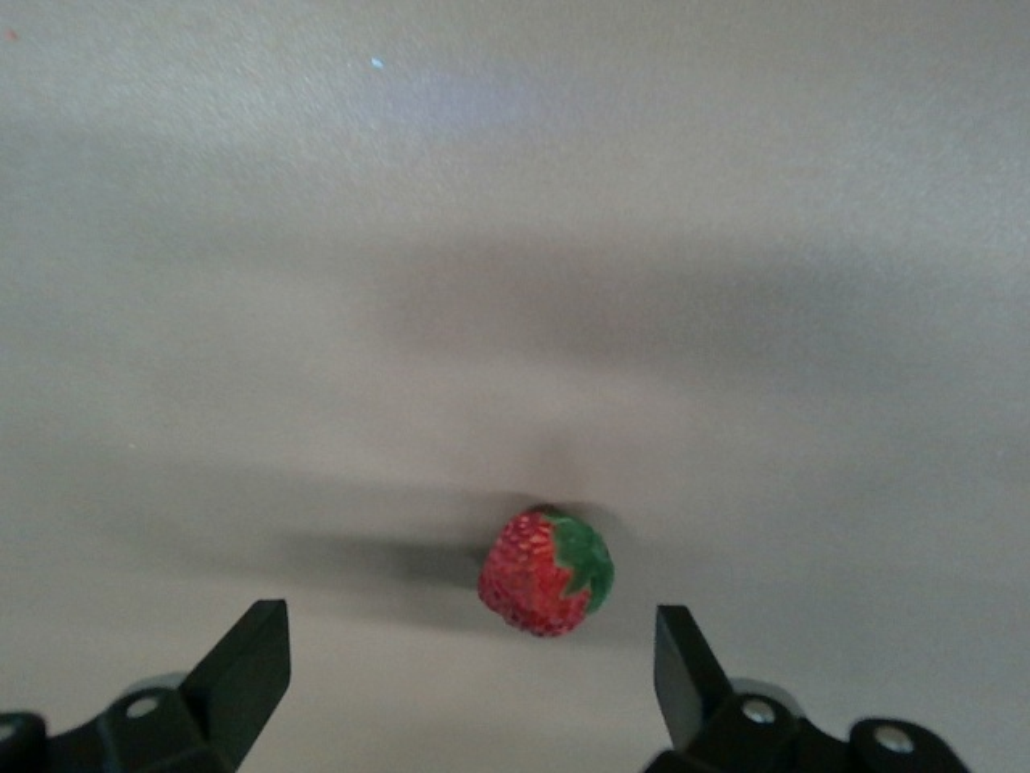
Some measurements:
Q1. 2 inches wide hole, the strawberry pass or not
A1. Yes.

